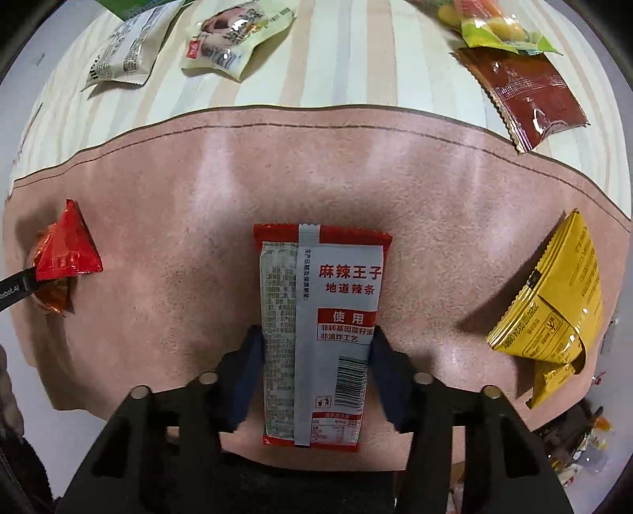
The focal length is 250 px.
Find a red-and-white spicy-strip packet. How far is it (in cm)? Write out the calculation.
Position in the image: (320, 336)
Edges: (261, 332), (372, 341)
Span in pixels = √((372 - 261)² + (341 - 332)²) = 111 px
True span ≈ 5.1 cm
Distance from the camera = focal length × true span / span in pixels = 250 × 5.1 / 111 = 11.5 cm
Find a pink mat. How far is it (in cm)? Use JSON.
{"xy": [178, 178], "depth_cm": 11.7}
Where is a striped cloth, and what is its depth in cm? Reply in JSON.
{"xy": [356, 59], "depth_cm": 9.6}
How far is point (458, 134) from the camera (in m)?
0.10
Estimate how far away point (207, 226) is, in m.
0.12
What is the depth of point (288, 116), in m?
0.11
